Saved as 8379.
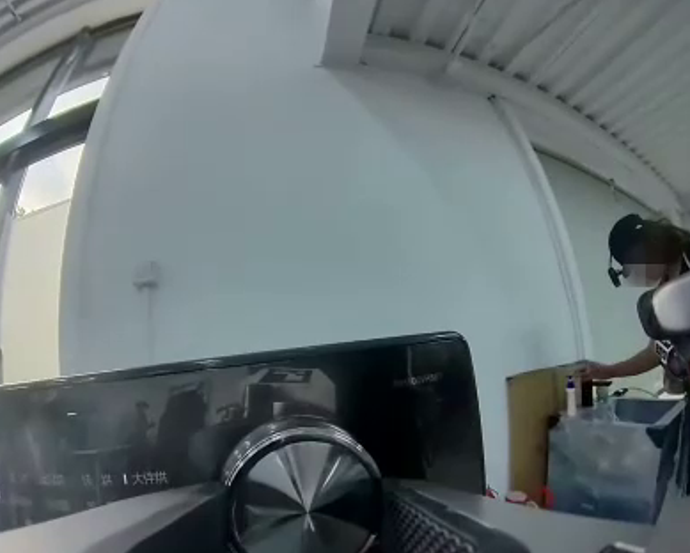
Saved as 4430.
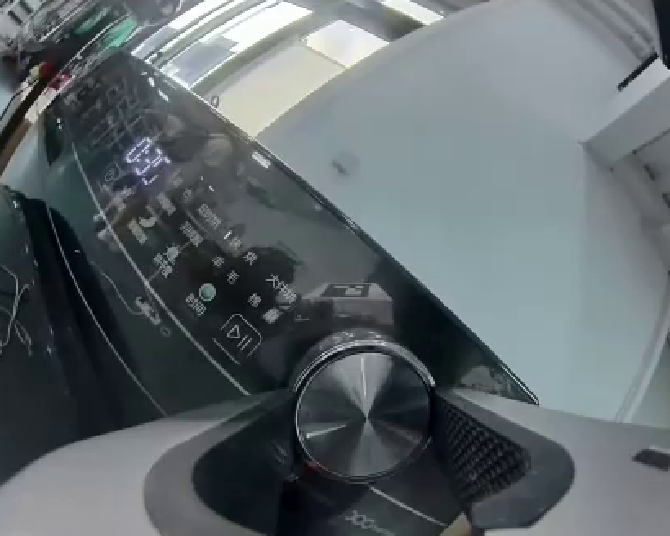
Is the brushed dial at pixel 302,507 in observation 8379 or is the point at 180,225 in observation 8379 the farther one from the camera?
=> The point at 180,225 in observation 8379
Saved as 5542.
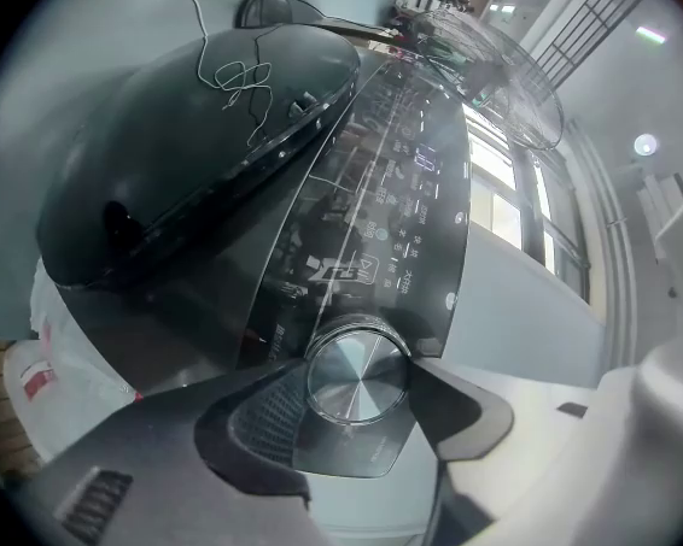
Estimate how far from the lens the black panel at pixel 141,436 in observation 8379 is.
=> Approx. 3.3 inches
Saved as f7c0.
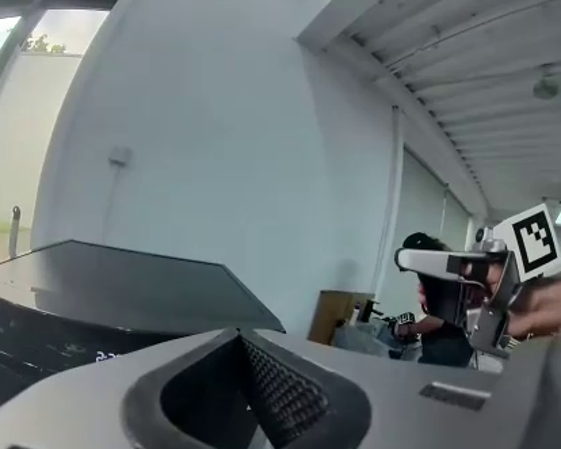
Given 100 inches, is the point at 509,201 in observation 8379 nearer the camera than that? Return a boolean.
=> True
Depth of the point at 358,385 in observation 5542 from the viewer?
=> Approx. 3.5 inches
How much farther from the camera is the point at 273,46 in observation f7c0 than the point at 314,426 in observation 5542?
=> 39.1 inches
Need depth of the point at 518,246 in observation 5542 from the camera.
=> Approx. 55.0 inches
